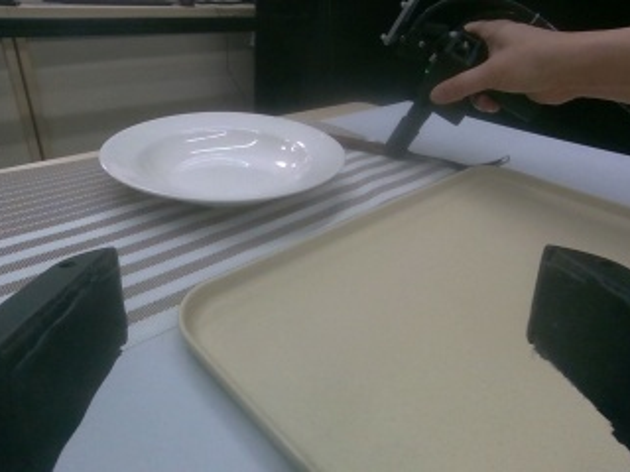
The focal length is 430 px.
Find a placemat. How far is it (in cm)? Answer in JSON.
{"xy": [6, 221], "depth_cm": 32.4}
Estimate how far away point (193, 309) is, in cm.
23.8
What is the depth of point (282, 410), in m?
0.190
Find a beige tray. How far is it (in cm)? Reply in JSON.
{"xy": [359, 335], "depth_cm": 23.4}
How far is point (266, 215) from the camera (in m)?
0.353
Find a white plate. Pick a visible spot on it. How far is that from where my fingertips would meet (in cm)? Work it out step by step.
Where the fingertips would meet: pixel (318, 264), depth ≈ 11.4 cm
White plate: pixel (215, 160), depth ≈ 42.7 cm
Forward = object depth - fingertip depth = 42.7 - 11.4 = 31.3 cm
Right of the fingertips ≈ -7.6 cm
Down from the fingertips ≈ -8.4 cm
Total distance = √(forward² + right² + down²) = √(31.3² + (-7.6)² + (-8.4)²) = 33.3 cm
